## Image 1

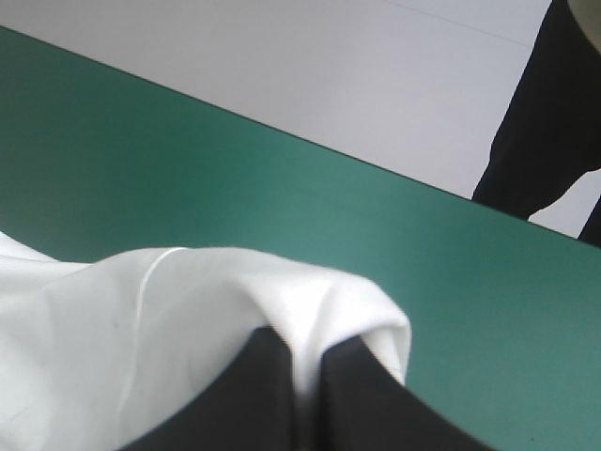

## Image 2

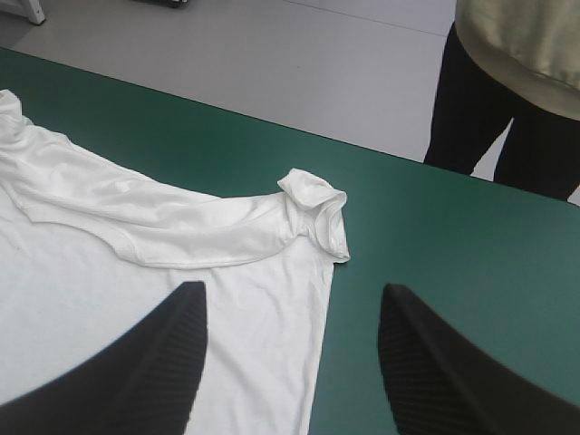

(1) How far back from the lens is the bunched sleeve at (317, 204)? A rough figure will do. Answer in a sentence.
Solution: The bunched sleeve at (317, 204) sits about 24 inches away.
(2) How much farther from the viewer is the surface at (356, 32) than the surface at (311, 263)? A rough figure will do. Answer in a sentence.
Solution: The gap is 59 inches.
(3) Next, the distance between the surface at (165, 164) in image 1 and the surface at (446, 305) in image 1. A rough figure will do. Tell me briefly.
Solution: Approximately 9 inches.
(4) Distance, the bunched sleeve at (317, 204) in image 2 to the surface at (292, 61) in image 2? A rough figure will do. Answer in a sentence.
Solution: They're about 57 inches apart.
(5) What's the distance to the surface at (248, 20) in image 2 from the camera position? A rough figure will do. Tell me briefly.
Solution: Looks like 83 inches.
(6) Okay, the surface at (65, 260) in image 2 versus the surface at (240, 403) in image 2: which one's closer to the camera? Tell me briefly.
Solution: The surface at (240, 403) in image 2, it seems.
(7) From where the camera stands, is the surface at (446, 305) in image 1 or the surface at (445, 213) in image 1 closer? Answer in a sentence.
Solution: The closer one is the surface at (446, 305) in image 1.
